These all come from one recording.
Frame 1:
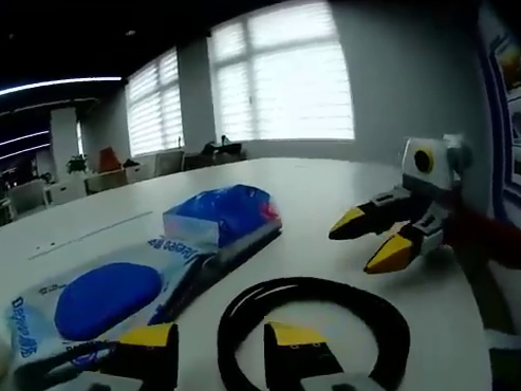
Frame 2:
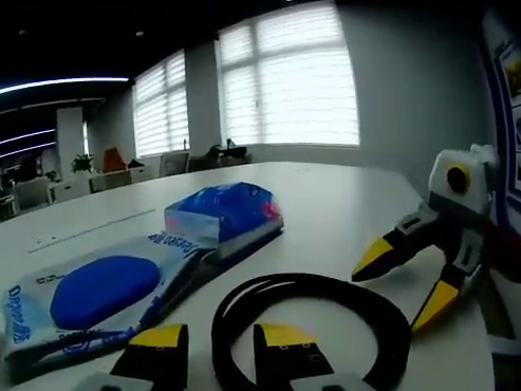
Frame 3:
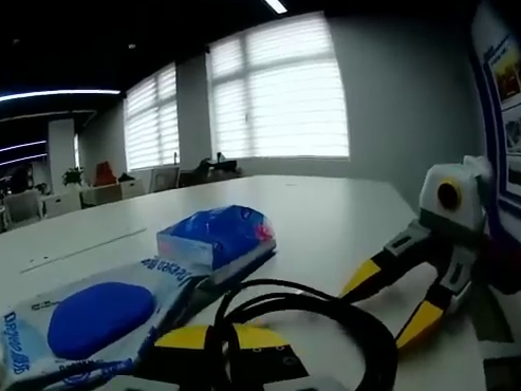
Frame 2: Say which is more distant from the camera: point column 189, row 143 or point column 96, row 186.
point column 189, row 143
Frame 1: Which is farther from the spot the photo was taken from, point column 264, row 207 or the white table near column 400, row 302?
point column 264, row 207
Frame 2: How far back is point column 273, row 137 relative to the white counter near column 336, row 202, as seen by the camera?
200.6 cm
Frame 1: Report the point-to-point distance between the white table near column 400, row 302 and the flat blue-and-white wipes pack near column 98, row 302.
26.7 cm
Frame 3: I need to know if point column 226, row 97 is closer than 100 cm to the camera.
no
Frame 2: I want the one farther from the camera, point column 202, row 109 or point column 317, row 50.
point column 202, row 109
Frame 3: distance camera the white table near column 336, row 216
53.5 cm
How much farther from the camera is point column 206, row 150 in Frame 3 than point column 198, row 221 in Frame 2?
262.8 cm
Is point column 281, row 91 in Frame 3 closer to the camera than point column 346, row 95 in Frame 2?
no
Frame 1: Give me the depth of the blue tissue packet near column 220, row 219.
24.5 cm
